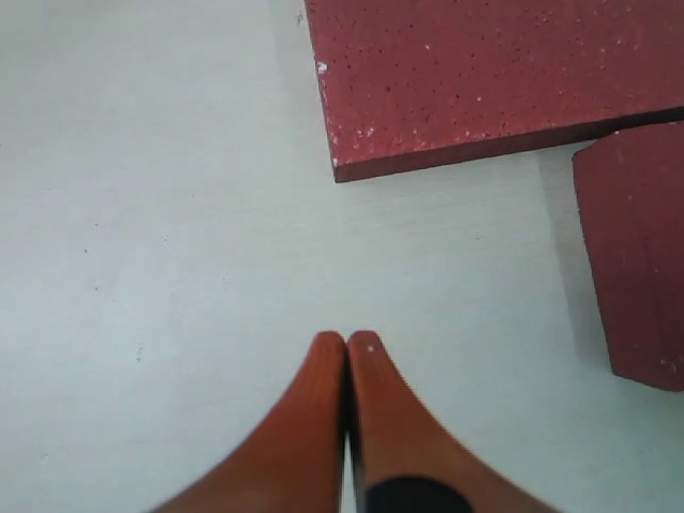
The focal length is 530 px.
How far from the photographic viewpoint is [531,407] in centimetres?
28.1

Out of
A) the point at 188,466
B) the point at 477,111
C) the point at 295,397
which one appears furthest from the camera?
the point at 188,466

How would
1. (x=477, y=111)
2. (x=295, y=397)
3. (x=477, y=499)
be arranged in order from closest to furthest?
(x=477, y=499)
(x=295, y=397)
(x=477, y=111)

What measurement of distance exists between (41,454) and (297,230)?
0.173 meters

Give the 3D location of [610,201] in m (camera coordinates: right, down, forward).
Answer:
(0.128, -0.026, 0.253)

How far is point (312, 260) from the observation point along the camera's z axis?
0.282 meters

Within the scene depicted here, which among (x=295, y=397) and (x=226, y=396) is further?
(x=226, y=396)

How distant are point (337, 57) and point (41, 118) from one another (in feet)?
0.544

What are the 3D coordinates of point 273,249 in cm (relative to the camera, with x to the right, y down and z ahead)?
(-3.6, -0.4, 28.1)

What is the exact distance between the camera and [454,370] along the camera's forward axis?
0.281 m

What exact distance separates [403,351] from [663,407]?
5.44 inches

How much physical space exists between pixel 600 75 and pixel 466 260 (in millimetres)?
108

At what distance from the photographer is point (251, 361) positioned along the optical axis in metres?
0.279

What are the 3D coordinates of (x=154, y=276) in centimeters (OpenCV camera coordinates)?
(-9.9, 1.1, 28.0)

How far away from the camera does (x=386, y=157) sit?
0.236 m

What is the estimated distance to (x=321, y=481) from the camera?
0.065m

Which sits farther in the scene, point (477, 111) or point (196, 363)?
point (196, 363)

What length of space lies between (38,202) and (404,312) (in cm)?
20.2

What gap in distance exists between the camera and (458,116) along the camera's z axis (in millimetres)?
235

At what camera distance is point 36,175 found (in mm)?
280

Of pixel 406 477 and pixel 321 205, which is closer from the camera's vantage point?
pixel 406 477

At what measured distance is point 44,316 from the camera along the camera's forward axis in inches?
10.95

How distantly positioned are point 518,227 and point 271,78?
6.14 inches
